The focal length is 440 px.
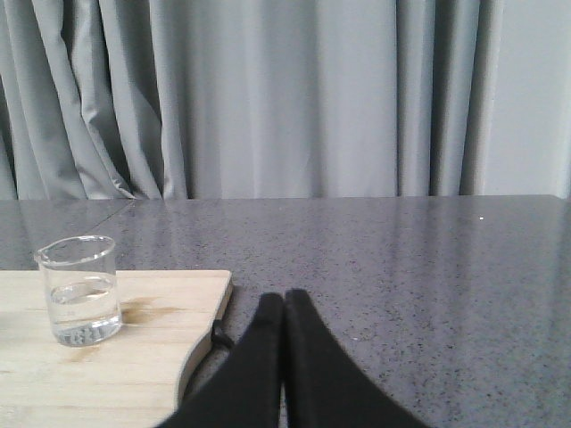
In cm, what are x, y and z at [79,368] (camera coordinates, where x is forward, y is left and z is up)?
(26.6, 12.6, -9.9)

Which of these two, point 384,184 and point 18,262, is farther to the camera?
point 384,184

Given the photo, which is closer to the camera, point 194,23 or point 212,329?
point 212,329

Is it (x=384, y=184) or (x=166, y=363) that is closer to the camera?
(x=166, y=363)

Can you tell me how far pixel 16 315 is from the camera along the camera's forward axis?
0.331 meters

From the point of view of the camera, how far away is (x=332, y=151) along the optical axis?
0.709 metres

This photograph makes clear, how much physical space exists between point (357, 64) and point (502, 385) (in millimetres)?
508

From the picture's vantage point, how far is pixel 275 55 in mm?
664

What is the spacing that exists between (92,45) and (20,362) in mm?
511

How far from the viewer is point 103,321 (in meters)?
0.293

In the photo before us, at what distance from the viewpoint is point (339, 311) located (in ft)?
1.181

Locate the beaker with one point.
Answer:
(78, 290)

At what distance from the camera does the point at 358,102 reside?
2.224 ft

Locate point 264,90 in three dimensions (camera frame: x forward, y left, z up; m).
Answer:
(0.675, 0.037, 0.176)

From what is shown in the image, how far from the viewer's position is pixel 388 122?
680mm

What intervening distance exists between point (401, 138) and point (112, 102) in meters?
0.457

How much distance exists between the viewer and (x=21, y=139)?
0.708 meters

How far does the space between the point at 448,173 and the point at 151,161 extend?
48.1 cm
